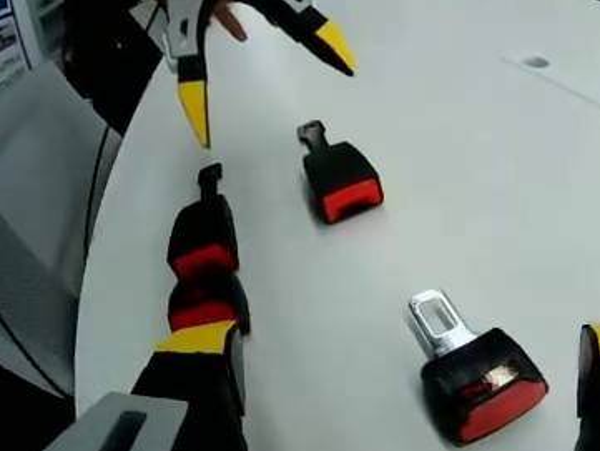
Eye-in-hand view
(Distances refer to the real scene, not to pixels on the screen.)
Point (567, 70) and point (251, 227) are 45.1 centimetres apart.
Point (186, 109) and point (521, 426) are 29.2 centimetres apart.
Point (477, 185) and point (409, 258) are 8.9 centimetres apart.
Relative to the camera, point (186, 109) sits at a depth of 24.8 centimetres.
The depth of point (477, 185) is 25.0 centimetres.
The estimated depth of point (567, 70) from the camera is 34.1 centimetres.
